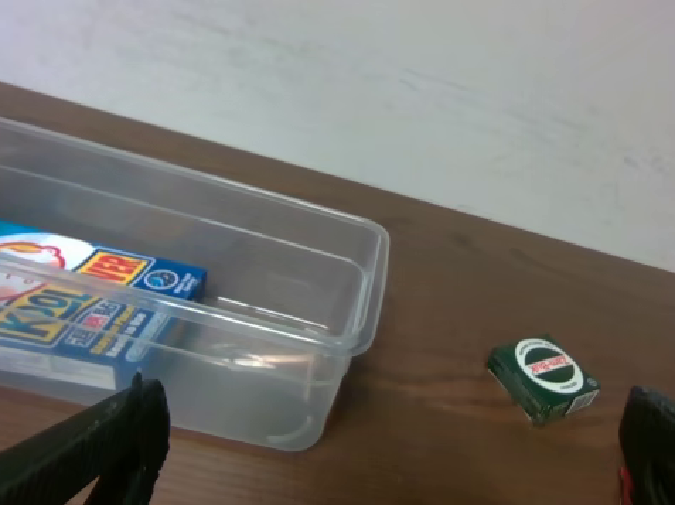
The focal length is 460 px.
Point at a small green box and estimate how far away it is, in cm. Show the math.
Location: (544, 379)
Opposite edges: (517, 344), (572, 410)
Size in pixels = sqrt((572 - 517)**2 + (410 - 344)**2) = 86 px
True size ~ 6.1 cm
Depth = focal length * true size / size in pixels = 460 * 6.1 / 86 = 32.6 cm
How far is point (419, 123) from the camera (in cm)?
57.0
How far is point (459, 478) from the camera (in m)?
0.279
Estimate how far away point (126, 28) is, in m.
0.540
